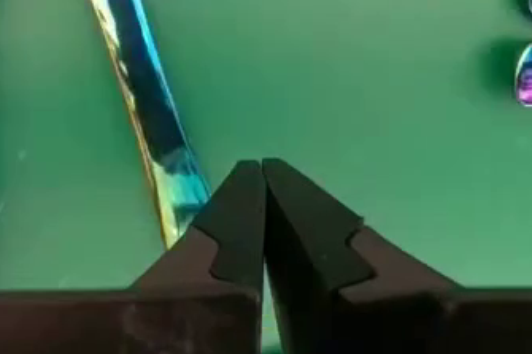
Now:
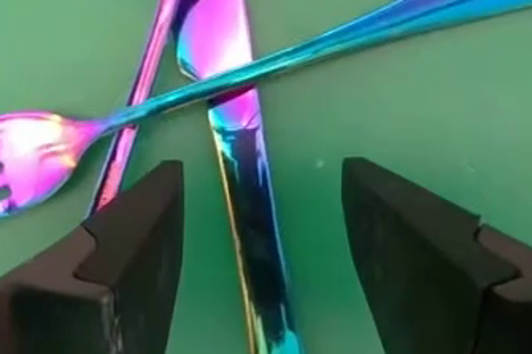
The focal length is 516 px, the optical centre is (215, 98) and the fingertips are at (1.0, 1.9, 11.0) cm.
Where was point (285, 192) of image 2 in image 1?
[154, 9]
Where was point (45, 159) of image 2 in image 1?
out of view
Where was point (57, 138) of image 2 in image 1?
out of view
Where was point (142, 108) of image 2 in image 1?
out of view
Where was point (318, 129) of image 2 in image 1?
out of view
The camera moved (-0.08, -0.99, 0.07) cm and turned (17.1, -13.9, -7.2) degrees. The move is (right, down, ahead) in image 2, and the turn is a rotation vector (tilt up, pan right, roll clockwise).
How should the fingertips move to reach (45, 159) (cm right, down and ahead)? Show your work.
In image 1: out of view, so can't triangulate
Estimated depth ≈ 13.2 cm
Right of the camera = (x - centre x) · depth / focal length = (45 - 215) · 13.2 / 516 = -4.3 cm
Down from the camera = (y - centre y) · depth / focal length = (159 - 98) · 13.2 / 516 = 1.6 cm
Offset = (right, down, depth) - fingertips = (-4.3, 1.6, 13.2) - (1.0, 1.9, 11.0) = (-5.3, -0.3, 2.2) cm
Would the fingertips close on that exact spot? no
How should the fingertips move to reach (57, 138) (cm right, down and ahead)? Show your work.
In image 1: out of view, so can't triangulate
Estimated depth ≈ 13.2 cm
Right of the camera = (x - centre x) · depth / focal length = (57 - 215) · 13.2 / 516 = -4.0 cm
Down from the camera = (y - centre y) · depth / focal length = (138 - 98) · 13.2 / 516 = 1.0 cm
Offset = (right, down, depth) - fingertips = (-4.0, 1.0, 13.2) - (1.0, 1.9, 11.0) = (-5.0, -0.9, 2.2) cm
Would the fingertips close on that exact spot? no
